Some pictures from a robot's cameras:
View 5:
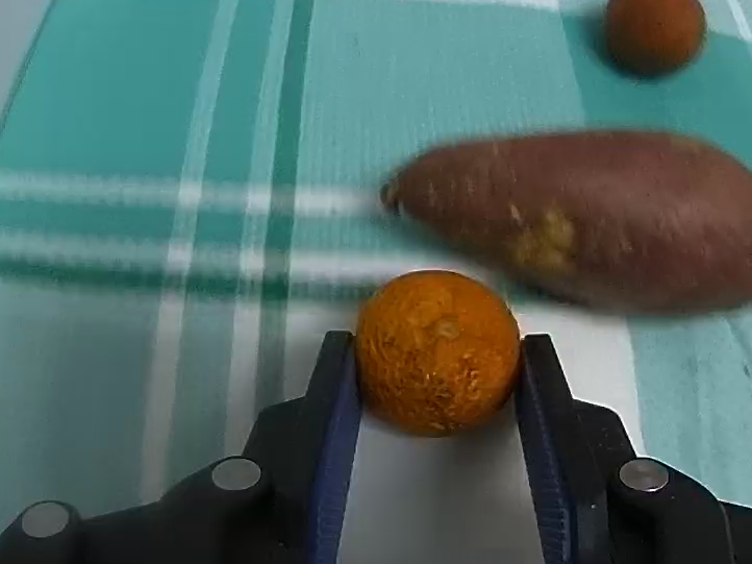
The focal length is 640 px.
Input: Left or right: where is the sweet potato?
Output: right
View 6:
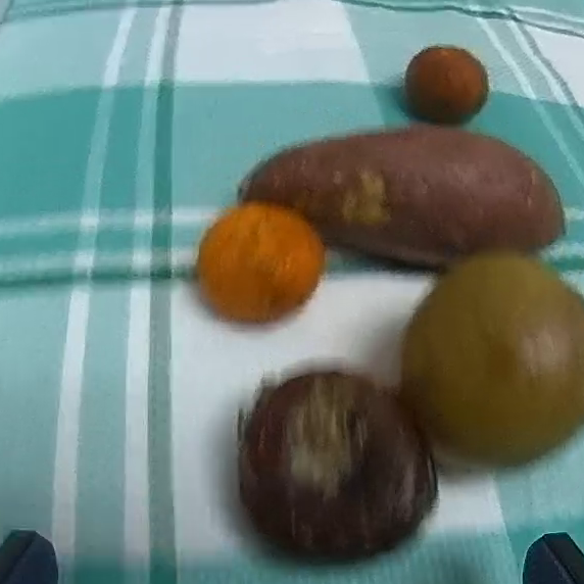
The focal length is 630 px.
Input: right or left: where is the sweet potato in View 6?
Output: right
